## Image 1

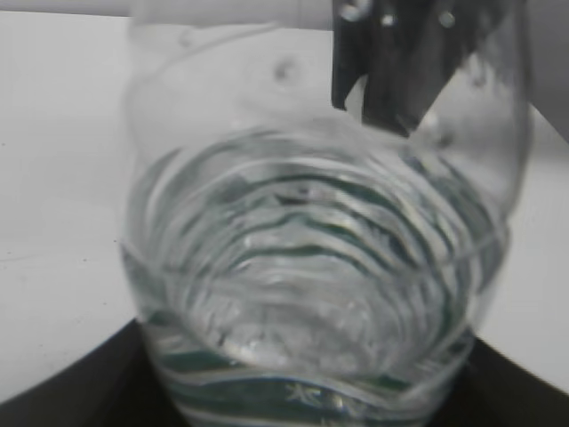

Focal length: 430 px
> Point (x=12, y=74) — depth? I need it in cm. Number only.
28.4
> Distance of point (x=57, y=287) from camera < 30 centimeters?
Yes.
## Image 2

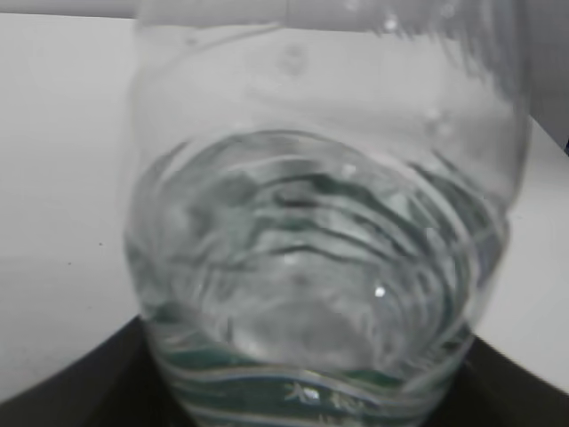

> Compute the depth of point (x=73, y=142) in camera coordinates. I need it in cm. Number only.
23.8
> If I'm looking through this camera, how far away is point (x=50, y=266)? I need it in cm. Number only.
17.0
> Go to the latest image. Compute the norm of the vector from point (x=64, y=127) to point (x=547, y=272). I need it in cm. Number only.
25.9
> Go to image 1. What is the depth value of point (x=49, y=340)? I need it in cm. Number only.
14.5
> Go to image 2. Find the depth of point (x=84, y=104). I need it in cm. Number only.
26.9
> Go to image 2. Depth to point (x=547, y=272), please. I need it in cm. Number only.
20.1
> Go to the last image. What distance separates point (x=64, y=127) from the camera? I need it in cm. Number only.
24.7
